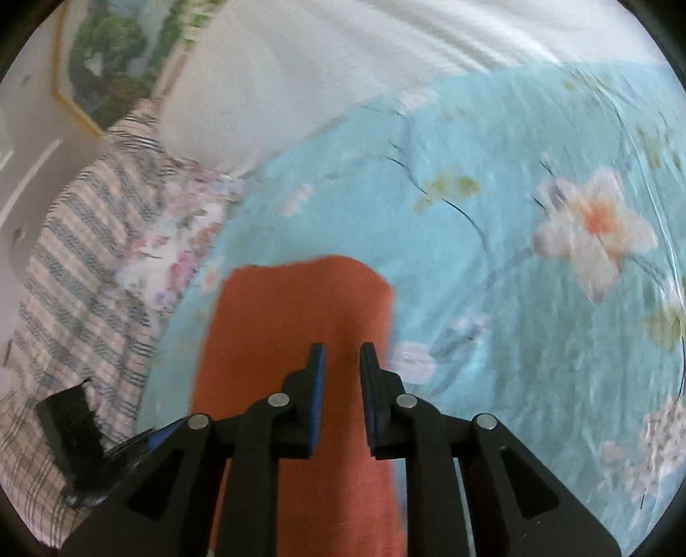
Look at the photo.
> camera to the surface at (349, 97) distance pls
Roughly 355 mm from the viewpoint.
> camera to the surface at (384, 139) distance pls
Roughly 304 mm from the viewpoint.
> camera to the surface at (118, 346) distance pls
Roughly 455 mm from the viewpoint.
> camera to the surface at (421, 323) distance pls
Roughly 184 mm from the viewpoint.
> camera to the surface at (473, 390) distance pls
Roughly 135 mm from the viewpoint.
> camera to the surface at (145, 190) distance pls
Roughly 569 mm from the viewpoint.
